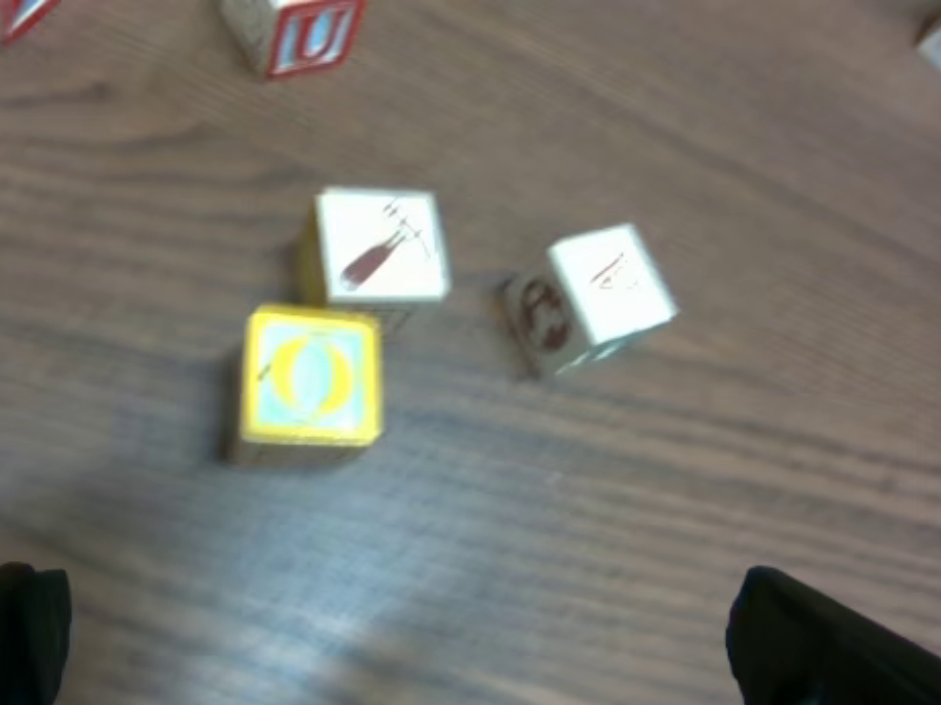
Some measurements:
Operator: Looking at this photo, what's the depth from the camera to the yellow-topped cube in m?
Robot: 0.149
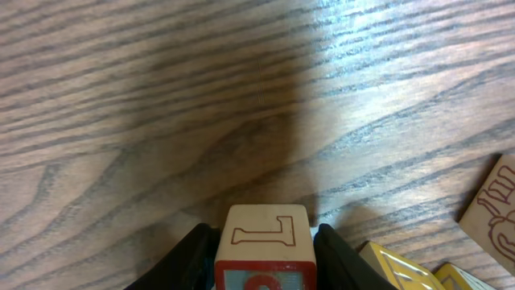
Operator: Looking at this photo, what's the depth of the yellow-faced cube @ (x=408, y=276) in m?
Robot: 0.095
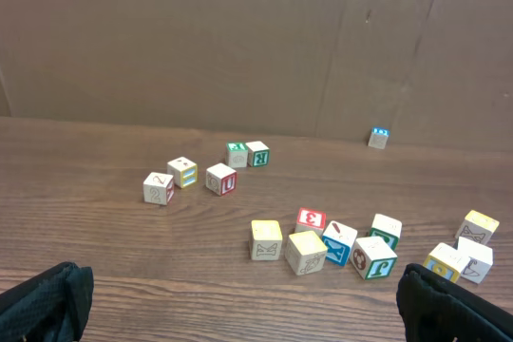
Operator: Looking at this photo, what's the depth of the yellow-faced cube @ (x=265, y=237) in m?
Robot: 0.316
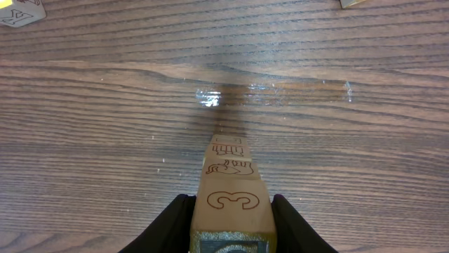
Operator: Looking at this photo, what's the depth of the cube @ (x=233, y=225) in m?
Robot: 0.075
